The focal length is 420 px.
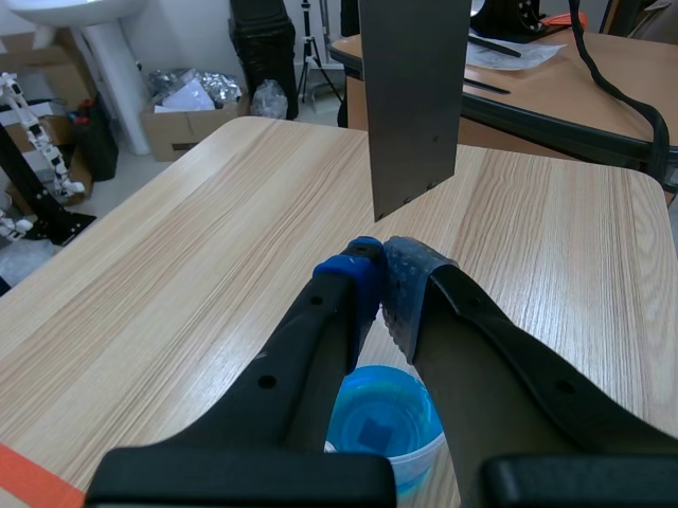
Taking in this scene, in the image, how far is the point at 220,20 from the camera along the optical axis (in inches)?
88.12

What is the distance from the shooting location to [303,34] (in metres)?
2.282

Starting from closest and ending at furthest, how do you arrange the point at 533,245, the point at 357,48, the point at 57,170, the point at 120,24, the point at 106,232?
1. the point at 533,245
2. the point at 106,232
3. the point at 357,48
4. the point at 57,170
5. the point at 120,24

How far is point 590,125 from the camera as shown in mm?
557

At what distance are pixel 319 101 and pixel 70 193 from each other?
144.4 centimetres

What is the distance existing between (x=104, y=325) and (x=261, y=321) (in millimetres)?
144

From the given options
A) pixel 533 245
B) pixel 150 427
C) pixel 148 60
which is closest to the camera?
pixel 150 427

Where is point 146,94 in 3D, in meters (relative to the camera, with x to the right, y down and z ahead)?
(-1.027, -0.876, 2.166)

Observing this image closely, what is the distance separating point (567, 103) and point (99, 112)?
2.241m

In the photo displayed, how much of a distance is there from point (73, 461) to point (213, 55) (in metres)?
2.488

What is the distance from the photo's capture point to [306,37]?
2189 millimetres

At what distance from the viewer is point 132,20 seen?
84.40 inches

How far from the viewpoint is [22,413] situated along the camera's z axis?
12.35 inches

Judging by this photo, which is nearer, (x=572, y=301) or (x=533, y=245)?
(x=572, y=301)

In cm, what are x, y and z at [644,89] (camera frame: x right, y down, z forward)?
(47.5, -27.1, 64.8)

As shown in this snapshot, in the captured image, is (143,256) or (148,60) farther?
(148,60)

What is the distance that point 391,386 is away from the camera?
29.7 centimetres

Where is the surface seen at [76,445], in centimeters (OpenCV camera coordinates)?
(-18.9, 13.1, 29.4)

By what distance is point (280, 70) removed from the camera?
2234mm

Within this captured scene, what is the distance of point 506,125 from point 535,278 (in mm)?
347

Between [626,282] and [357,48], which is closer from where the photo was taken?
[626,282]

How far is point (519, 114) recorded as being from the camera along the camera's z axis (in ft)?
1.998

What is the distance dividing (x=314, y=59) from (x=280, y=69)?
0.671ft
